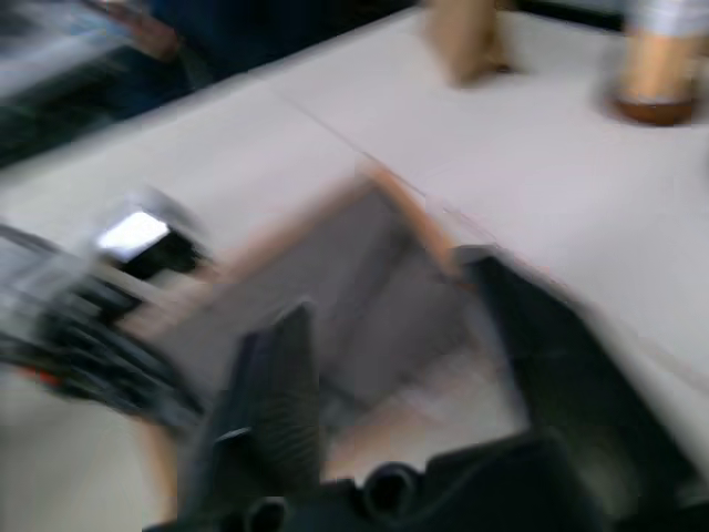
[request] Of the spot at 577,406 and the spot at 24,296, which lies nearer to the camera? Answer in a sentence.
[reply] The nearer one is the spot at 577,406.
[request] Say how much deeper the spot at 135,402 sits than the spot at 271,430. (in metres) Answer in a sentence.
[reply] That's about 0.126 metres.
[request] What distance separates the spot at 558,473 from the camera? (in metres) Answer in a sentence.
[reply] That's 0.055 metres.
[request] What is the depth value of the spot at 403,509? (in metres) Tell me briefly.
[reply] About 0.061 metres.
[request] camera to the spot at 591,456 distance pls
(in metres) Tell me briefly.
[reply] Depth: 0.064 metres.
